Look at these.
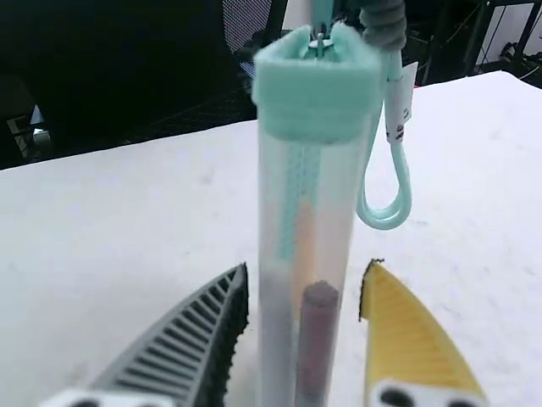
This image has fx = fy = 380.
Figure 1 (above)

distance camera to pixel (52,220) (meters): 0.39
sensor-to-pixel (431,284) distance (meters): 0.31
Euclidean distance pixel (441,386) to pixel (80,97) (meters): 0.63
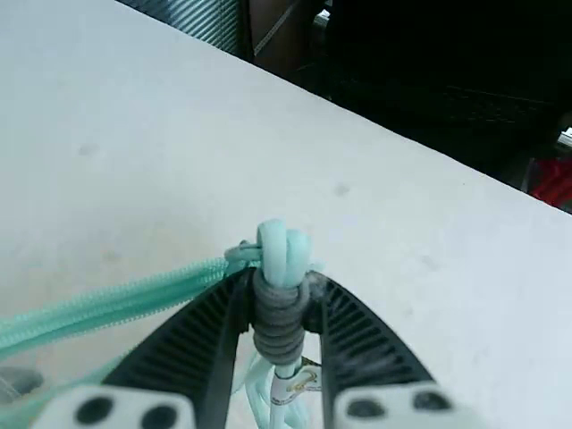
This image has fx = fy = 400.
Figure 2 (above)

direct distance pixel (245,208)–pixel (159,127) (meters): 0.13
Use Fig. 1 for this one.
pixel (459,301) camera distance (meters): 0.29
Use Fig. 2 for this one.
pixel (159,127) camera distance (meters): 0.42
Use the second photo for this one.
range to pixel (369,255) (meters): 0.38
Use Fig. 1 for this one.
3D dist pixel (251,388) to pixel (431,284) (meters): 0.16
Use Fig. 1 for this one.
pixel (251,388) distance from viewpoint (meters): 0.25
